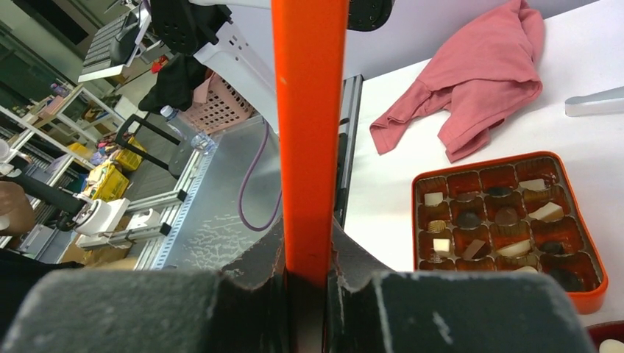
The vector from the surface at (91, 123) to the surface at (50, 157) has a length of 963 mm.
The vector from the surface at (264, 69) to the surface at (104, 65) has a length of 471 mm.
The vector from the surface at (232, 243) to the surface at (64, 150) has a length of 3783 mm.
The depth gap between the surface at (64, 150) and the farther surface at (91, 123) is 805 mm.
